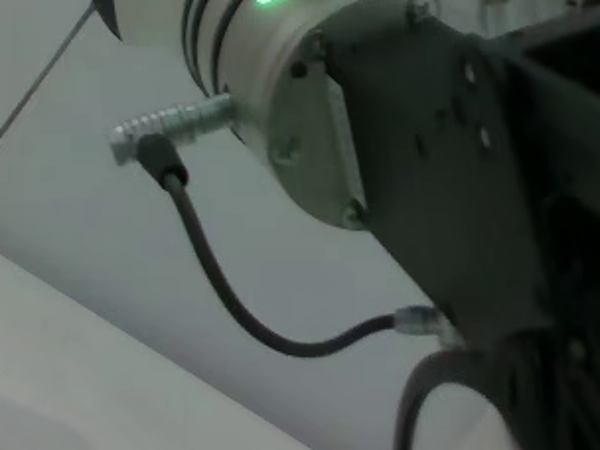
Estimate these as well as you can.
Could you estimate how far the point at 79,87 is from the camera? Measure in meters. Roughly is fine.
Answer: 0.72 m
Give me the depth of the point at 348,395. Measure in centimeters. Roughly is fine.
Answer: 83 cm
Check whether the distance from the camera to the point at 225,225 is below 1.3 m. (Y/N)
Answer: Y
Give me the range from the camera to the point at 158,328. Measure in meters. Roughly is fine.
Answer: 0.79 m
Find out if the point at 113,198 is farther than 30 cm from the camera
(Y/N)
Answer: Y
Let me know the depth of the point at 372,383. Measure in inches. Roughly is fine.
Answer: 33 in
